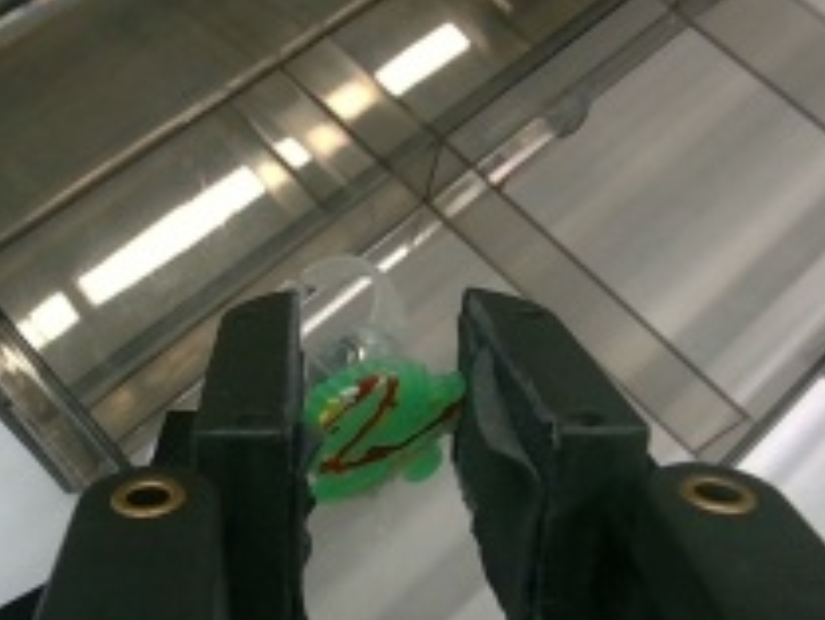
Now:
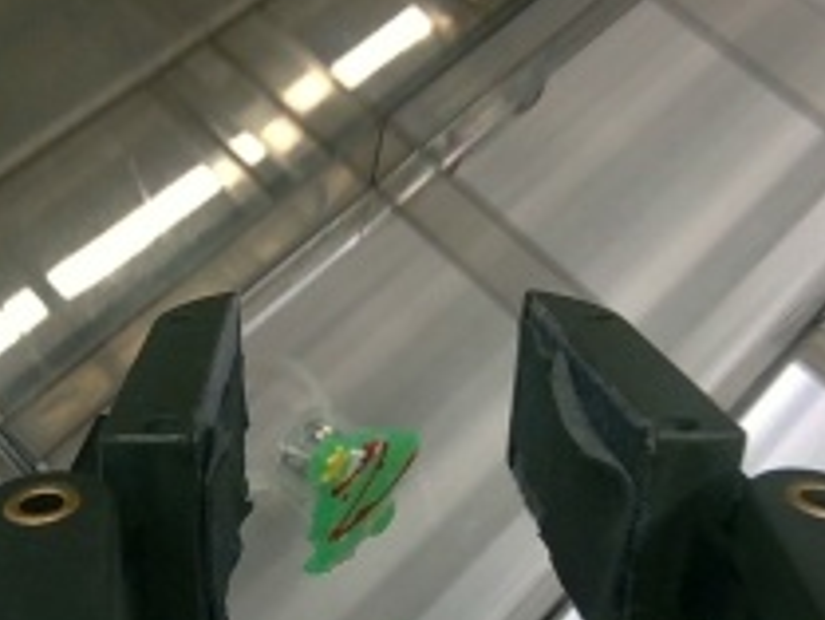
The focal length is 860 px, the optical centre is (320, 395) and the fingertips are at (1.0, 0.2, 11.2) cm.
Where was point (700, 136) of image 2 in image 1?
[738, 161]
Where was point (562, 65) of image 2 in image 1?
[605, 91]
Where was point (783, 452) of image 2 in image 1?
[815, 462]
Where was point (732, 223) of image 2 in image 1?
[767, 245]
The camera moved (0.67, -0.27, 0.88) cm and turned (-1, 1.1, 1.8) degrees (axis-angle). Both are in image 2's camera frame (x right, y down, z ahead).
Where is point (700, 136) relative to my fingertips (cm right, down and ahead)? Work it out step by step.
Same point in image 1: (738, 161)
Lens distortion: small
Without the rotation = (738, 161) rotated by (1, -1.1, -1.8) degrees = (712, 134)
Shift in x = 712 − 700 = 12 px
Pixels from centre = 712 − 320 = 392 px
Depth = (focal length × move right − pixels from centre × move ahead) ÷ shift = (860 × 0.67 − 392 × 0.88) ÷ 12 = (576.2 − 344.96) ÷ 12 = 231.24 ÷ 12 = 19.3 cm
Right of the camera = (x − centre x) × depth ÷ focal length = (700 − 320) × 19.3 ÷ 860 = 8.5 cm
Down from the camera = (y − centre y) × depth ÷ focal length = (136 − 395) × 19.3 ÷ 860 = -5.8 cm
From the fingertips = (right, down, depth) − fingertips = (8.5, -5.8, 19.3) − (1.0, 0.2, 11.2) = (7.5, -6.0, 8.1) cm
Between the fingers? no
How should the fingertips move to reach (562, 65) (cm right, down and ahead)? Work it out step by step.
Same point in image 1: (605, 91)
Lens distortion: small
Without the rotation = (605, 91) rotated by (1, -1.1, -1.8) degrees = (579, 67)
Shift in x = 579 − 562 = 17 px
Pixels from centre = 579 − 320 = 259 px
Depth = (focal length × move right − pixels from centre × move ahead) ÷ shift = (860 × 0.67 − 259 × 0.88) ÷ 17 = (576.2 − 227.92) ÷ 17 = 348.28 ÷ 17 = 20.5 cm
Right of the camera = (x − centre x) × depth ÷ focal length = (562 − 320) × 20.5 ÷ 860 = 5.8 cm
Down from the camera = (y − centre y) × depth ÷ focal length = (65 − 395) × 20.5 ÷ 860 = -7.9 cm
From the fingertips = (right, down, depth) − fingertips = (5.8, -7.9, 20.5) − (1.0, 0.2, 11.2) = (4.8, -8.1, 9.3) cm
Between the fingers? no
